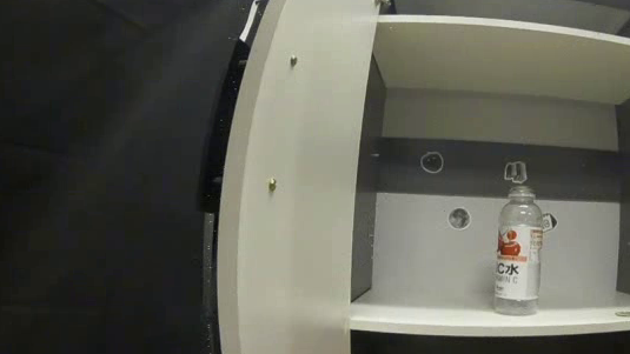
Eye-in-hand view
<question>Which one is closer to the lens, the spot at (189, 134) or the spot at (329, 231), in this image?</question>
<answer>spot at (329, 231)</answer>
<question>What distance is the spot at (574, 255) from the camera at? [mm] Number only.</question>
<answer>547</answer>
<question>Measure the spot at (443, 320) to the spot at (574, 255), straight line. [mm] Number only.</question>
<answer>358</answer>
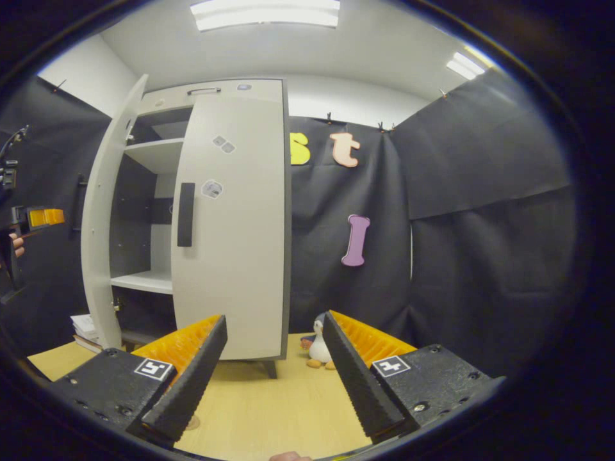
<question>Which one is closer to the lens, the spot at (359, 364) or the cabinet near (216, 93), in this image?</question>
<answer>spot at (359, 364)</answer>
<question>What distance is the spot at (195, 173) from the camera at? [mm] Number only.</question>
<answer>412</answer>
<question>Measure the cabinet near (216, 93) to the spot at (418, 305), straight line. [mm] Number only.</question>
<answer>1406</answer>
